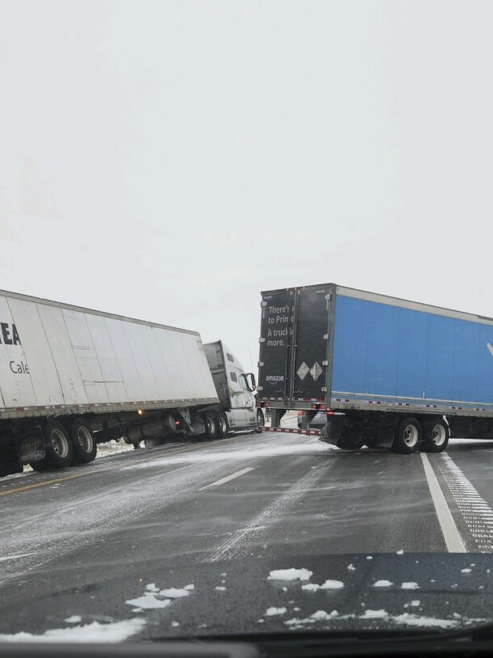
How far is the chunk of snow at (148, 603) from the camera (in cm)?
294.3
